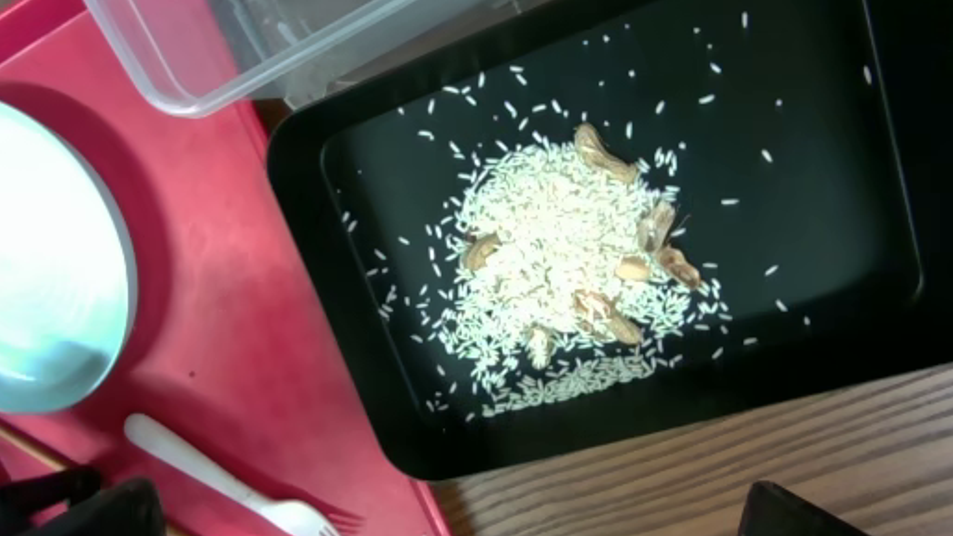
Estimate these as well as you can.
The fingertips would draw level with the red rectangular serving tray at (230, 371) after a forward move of 220 millimetres.
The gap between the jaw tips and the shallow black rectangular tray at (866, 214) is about 256 millimetres.
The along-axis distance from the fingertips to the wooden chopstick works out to 237 millimetres.
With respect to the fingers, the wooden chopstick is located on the left.
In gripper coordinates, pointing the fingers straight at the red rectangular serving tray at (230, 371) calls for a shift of 127 millimetres left and 115 millimetres down.
